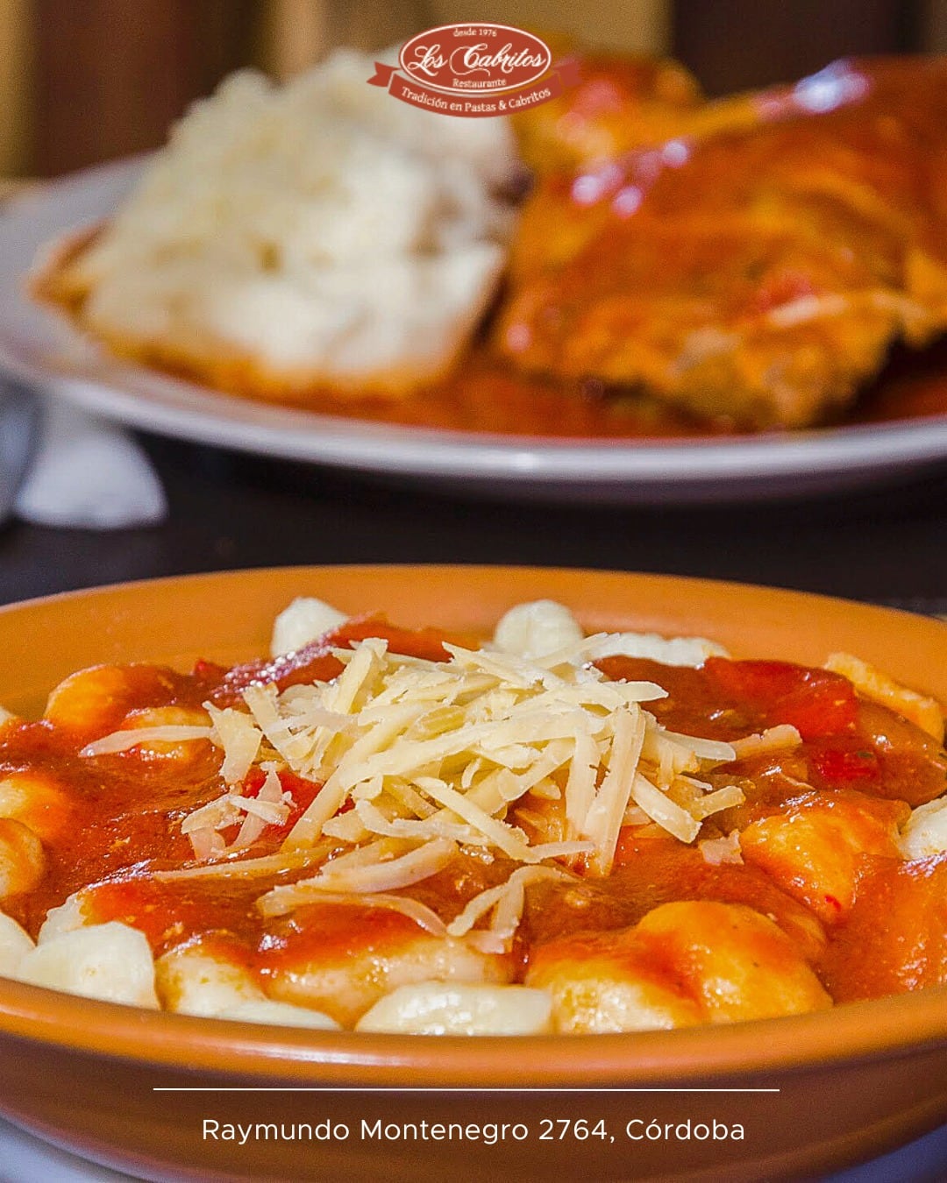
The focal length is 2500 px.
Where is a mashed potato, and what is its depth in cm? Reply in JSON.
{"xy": [303, 239], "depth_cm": 65.4}
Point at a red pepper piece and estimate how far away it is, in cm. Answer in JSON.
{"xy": [788, 695], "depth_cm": 38.9}
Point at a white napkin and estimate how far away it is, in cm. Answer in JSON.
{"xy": [89, 475], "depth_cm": 57.5}
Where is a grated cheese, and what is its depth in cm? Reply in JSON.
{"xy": [457, 774], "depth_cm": 35.2}
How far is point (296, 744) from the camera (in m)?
0.351
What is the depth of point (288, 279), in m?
0.646
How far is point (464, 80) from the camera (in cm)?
43.5
